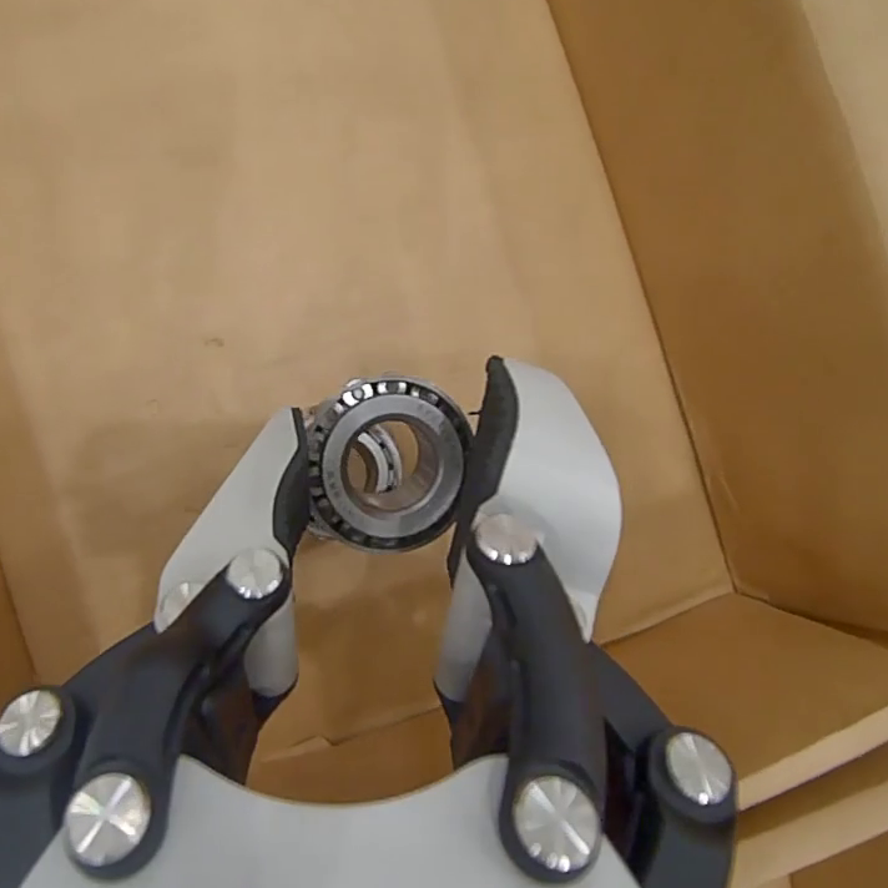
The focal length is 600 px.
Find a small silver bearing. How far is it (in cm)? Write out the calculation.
Pixel: (387, 447)
Edge pixels: (390, 376), (390, 550)
Span in the image = 550 − 376 = 174 px
Real span ≈ 3.7 cm
Distance from the camera = focal length × real span ÷ span in the image = 600 × 3.7 ÷ 174 = 12.8 cm
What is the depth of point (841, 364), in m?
0.12
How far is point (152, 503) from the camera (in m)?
0.16
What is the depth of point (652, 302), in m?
0.17
